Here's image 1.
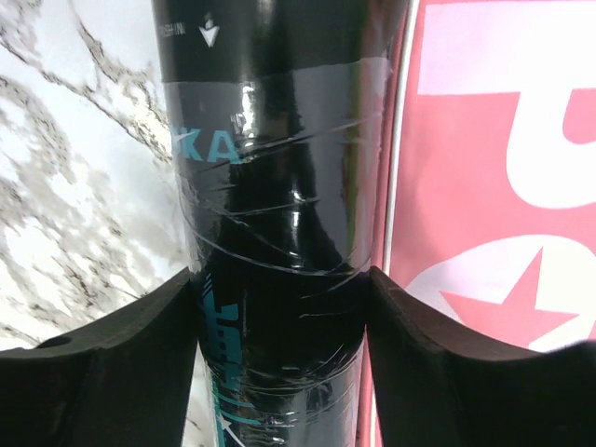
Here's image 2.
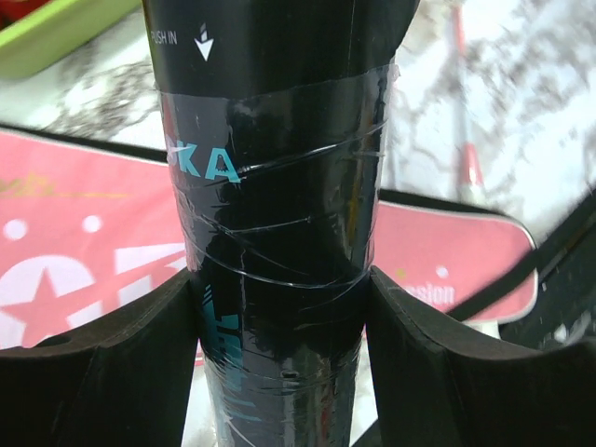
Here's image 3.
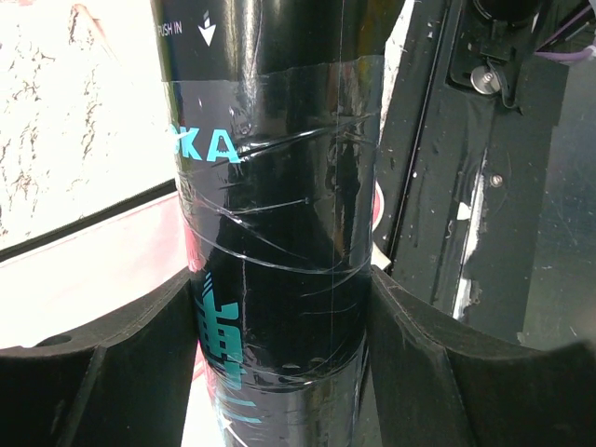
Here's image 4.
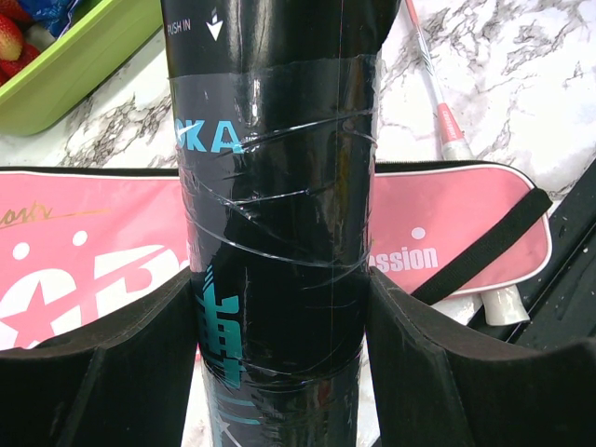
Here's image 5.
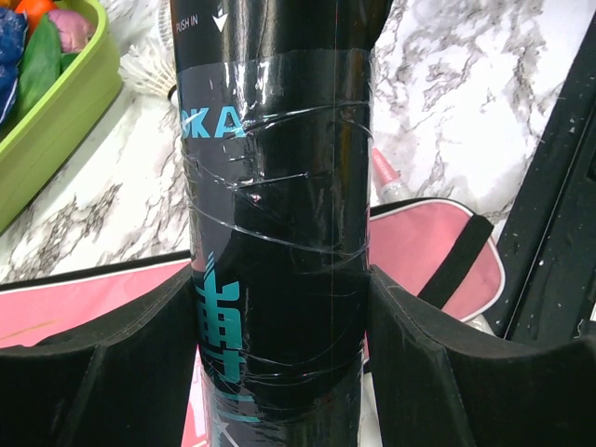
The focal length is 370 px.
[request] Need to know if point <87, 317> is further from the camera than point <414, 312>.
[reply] yes
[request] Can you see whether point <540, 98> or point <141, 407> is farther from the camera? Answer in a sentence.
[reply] Of point <540, 98> and point <141, 407>, the camera is farther from point <540, 98>.
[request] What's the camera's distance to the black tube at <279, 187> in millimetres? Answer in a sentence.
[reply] From the look of it, the black tube at <279, 187> is 98 millimeters from the camera.
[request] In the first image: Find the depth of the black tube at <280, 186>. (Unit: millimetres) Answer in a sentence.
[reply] In camera coordinates, the black tube at <280, 186> has a depth of 92 millimeters.
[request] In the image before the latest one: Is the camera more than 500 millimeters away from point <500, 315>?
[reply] no
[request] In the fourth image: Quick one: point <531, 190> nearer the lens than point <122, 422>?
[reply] no
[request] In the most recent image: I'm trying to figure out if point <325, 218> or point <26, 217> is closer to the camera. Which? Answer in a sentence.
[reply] The nearer to the camera, of point <325, 218> and point <26, 217>, is point <325, 218>.
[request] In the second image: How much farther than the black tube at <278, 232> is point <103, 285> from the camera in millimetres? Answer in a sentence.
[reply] With the black tube at <278, 232> set to zero depth, point <103, 285> sits at 229 millimeters.
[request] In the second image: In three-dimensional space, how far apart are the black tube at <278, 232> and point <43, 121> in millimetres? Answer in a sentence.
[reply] Taking depth into account, the black tube at <278, 232> and point <43, 121> are 354 millimeters apart.
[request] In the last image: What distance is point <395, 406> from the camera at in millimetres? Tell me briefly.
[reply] The depth at point <395, 406> is 97 millimeters.
